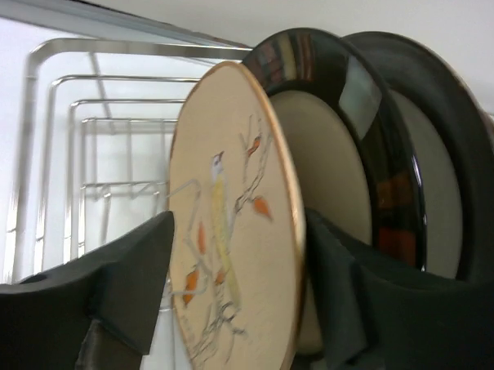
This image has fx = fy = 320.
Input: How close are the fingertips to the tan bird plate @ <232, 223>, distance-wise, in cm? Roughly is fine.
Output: ~3cm.
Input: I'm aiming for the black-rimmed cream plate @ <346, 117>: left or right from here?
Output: Right.
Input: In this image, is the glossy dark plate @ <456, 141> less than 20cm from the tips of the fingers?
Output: Yep.
